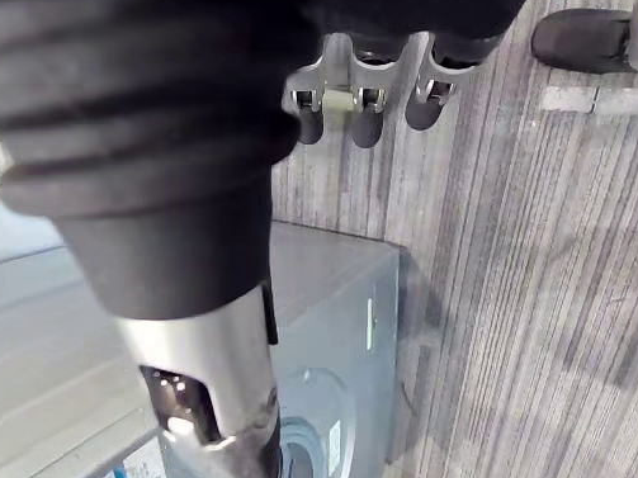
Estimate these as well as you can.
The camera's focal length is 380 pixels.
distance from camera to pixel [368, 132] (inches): 8.8
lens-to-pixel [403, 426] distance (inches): 32.3
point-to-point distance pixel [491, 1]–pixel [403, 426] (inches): 34.6
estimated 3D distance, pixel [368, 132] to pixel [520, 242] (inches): 18.6
